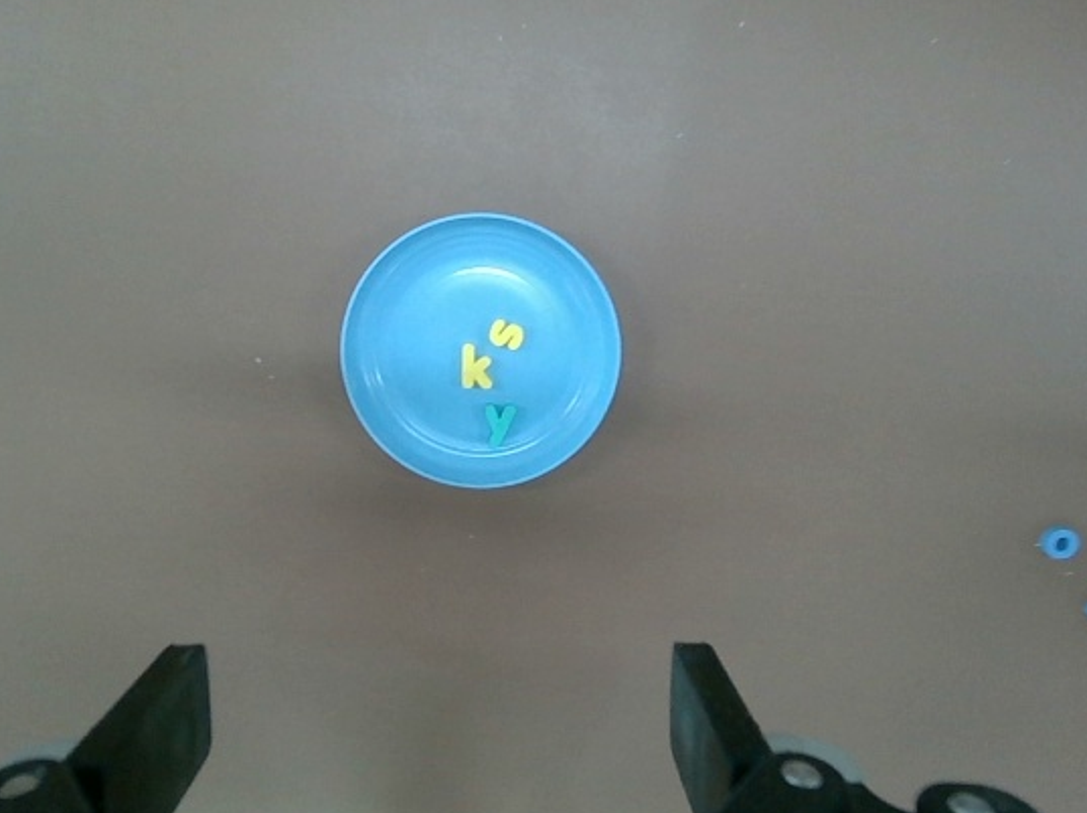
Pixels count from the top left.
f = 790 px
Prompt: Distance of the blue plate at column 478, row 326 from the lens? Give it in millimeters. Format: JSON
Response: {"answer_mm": 569}

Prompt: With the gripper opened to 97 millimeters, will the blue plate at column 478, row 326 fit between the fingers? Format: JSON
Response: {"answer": false}

